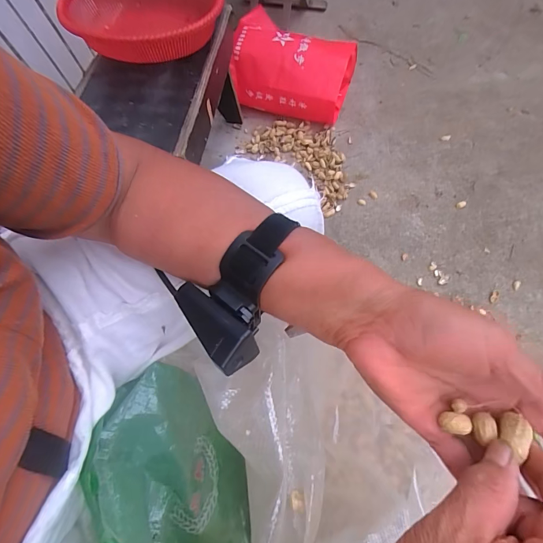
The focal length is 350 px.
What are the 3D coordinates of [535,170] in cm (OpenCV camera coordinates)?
(70.5, -27.1, 89.2)

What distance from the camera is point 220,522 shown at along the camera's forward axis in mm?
401

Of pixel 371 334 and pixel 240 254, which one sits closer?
pixel 371 334

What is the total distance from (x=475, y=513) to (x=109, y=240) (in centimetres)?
29.3

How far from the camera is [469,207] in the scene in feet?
2.782

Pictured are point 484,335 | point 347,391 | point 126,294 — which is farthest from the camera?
point 347,391

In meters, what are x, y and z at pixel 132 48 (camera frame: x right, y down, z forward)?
(-0.248, -0.399, 0.608)

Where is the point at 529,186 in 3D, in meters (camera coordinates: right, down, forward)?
(0.669, -0.221, 0.869)

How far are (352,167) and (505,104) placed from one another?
556mm

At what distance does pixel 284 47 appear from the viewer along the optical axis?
0.910 meters

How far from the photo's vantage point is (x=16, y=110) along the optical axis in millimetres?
189

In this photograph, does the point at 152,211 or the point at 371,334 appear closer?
the point at 371,334

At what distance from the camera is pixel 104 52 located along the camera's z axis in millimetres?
641

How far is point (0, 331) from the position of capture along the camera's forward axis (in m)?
0.211

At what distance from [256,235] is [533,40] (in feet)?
4.903

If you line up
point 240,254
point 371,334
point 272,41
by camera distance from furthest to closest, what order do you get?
1. point 272,41
2. point 240,254
3. point 371,334

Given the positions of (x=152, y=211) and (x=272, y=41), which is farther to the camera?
(x=272, y=41)

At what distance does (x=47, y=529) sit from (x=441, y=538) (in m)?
0.274

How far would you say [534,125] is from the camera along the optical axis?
0.966 m

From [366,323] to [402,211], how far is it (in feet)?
2.343

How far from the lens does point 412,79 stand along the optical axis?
108.7cm

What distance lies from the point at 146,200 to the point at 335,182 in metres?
0.709

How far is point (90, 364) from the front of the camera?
0.316m
